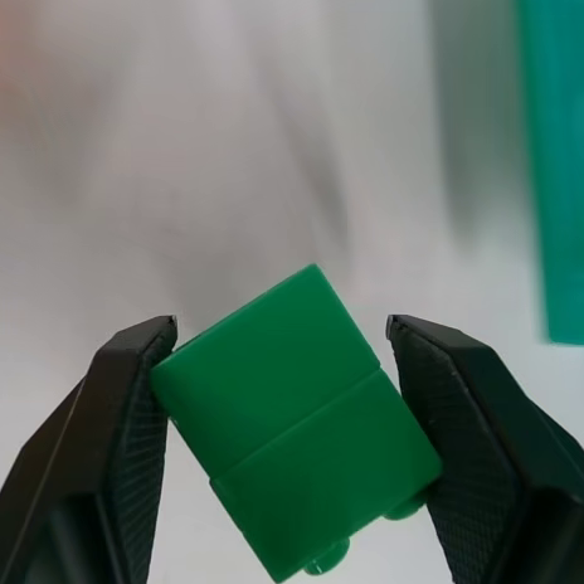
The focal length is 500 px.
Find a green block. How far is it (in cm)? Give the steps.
Position in the image: (298, 422)
Endpoints: (227, 317), (361, 528)
Span in pixels = √((361 - 227)² + (528 - 317)²) = 250 px
Actual span ≈ 3.9 cm
Depth = focal length · actual span / span in pixels = 500 · 3.9 / 250 = 7.8 cm
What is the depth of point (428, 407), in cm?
8.3
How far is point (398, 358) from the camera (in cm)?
9.9
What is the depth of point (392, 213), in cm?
13.5
